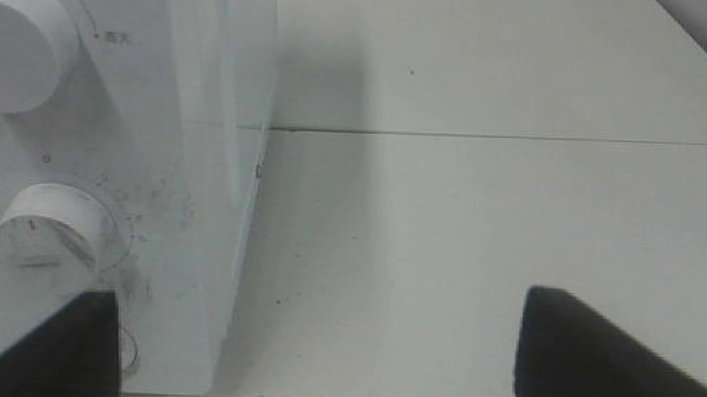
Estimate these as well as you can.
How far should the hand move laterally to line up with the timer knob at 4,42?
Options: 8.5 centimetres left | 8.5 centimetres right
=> 8.5 centimetres left
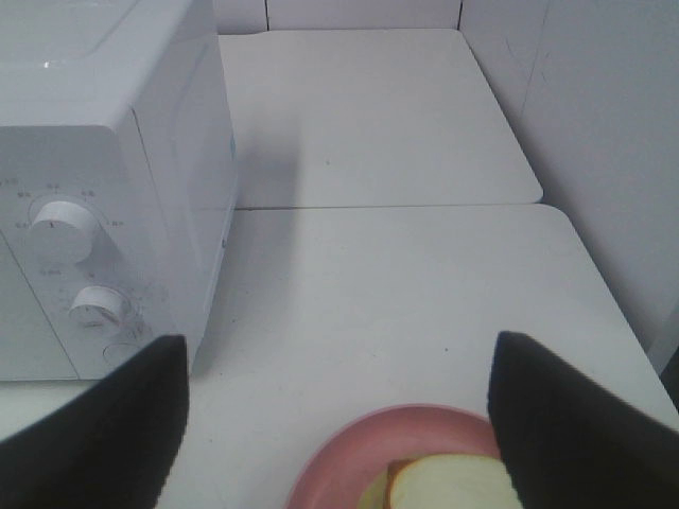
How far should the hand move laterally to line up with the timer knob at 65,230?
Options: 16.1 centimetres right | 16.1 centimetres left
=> 16.1 centimetres left
